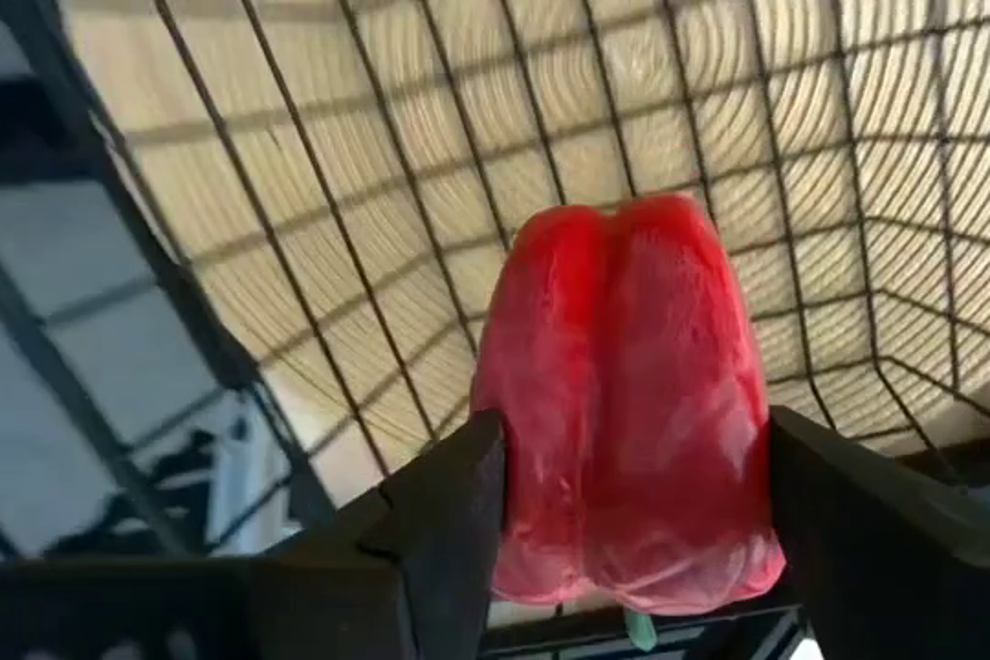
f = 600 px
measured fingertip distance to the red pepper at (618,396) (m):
0.014
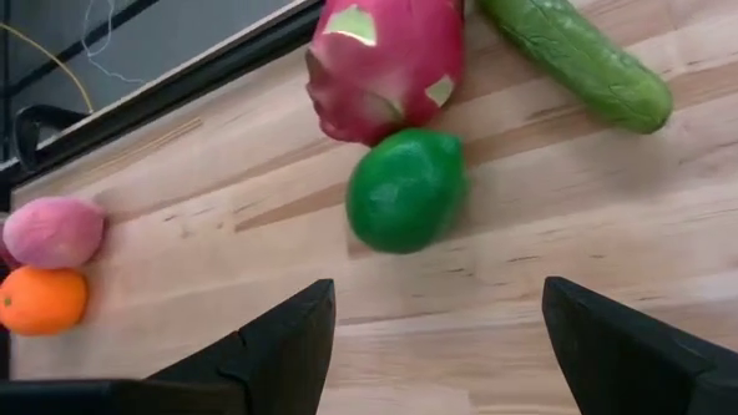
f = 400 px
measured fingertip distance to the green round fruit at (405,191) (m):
0.117
